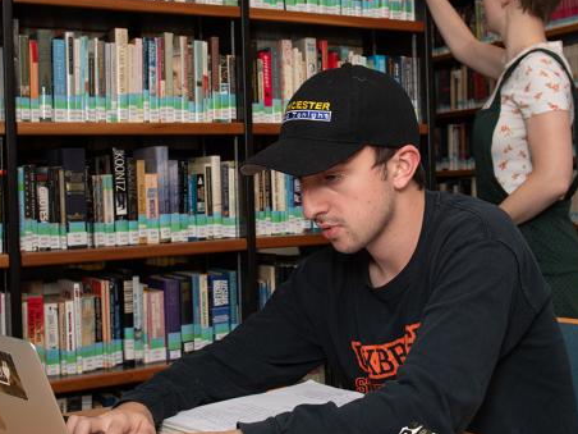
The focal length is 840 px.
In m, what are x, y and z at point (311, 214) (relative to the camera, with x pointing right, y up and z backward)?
(0.04, 0.00, -1.32)

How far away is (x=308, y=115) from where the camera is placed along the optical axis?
126 cm

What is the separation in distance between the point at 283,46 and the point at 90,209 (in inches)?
33.5

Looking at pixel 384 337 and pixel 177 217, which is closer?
pixel 384 337

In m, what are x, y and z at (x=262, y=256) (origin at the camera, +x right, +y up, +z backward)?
(-0.09, -0.14, -2.88)

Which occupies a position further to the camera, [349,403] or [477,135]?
[477,135]

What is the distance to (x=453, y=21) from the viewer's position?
2860mm

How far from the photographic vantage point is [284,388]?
137 centimetres

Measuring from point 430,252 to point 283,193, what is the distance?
4.98ft

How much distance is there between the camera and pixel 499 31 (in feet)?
7.73

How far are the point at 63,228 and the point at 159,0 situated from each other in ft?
2.49

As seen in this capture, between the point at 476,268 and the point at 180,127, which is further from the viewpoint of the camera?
the point at 180,127

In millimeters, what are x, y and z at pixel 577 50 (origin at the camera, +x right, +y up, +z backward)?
(1399, 806, -4087)

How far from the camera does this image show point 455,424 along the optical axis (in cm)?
107

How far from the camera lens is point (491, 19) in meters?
2.37

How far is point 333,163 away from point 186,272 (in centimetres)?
162

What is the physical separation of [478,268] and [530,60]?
109 centimetres

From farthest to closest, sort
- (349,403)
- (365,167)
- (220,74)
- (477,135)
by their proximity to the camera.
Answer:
(220,74)
(477,135)
(365,167)
(349,403)

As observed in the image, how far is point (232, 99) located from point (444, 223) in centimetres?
153

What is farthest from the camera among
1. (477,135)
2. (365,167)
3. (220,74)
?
(220,74)

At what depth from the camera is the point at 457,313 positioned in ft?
3.73

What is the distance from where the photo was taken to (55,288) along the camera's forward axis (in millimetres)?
2603

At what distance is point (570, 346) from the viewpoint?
1518mm
